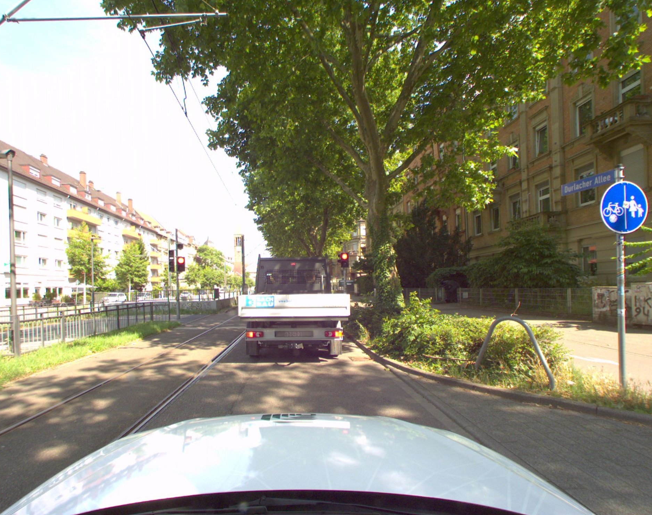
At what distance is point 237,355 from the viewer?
7.18 metres

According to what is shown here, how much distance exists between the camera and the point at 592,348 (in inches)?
296

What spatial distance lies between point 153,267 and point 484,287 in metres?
71.6

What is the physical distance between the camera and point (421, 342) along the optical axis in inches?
253

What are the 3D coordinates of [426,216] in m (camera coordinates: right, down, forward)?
(7.74, -3.11, 28.47)

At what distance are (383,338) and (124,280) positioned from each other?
46.2 metres

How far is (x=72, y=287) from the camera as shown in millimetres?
38888

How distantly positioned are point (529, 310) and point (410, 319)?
930 cm

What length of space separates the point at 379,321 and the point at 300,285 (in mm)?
2445

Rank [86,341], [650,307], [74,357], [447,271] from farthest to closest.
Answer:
1. [447,271]
2. [650,307]
3. [86,341]
4. [74,357]

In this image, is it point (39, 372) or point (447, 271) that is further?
point (447, 271)

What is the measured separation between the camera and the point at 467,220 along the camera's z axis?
1195 inches

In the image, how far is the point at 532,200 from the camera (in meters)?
22.8

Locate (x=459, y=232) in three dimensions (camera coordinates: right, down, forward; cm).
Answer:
(1141, -199, 3168)

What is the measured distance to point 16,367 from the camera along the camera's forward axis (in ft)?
17.7

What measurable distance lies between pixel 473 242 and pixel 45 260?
162ft

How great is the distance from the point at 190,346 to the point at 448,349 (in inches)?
242

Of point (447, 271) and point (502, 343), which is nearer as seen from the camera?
point (502, 343)

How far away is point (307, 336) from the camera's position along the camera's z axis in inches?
262

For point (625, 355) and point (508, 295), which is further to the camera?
point (508, 295)

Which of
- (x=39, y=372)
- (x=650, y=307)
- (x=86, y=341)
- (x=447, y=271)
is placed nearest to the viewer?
(x=39, y=372)

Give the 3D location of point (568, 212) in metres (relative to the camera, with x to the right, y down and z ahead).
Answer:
(12.87, -2.25, 20.31)

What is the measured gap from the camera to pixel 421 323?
6.83 meters
